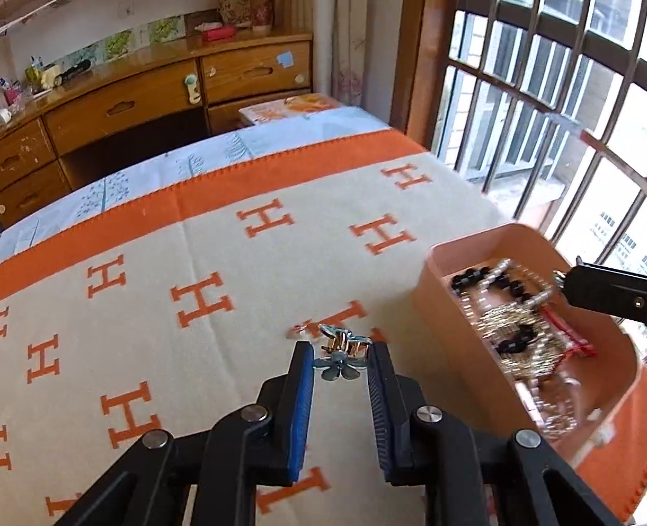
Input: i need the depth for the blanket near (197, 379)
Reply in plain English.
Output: Seen from the camera, the blanket near (197, 379) lies at a depth of 209 mm.
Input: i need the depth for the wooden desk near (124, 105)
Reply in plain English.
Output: Seen from the camera, the wooden desk near (124, 105) lies at a depth of 723 mm.
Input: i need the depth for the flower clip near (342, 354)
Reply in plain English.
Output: Seen from the camera, the flower clip near (342, 354) lies at a depth of 121 mm.
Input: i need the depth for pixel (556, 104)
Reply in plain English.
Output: Seen from the camera, pixel (556, 104) lies at a depth of 474 mm.
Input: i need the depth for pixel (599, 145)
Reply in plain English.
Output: Seen from the camera, pixel (599, 145) lies at a depth of 411 mm.
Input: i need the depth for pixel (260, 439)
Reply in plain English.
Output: Seen from the camera, pixel (260, 439) lies at a depth of 73 mm.
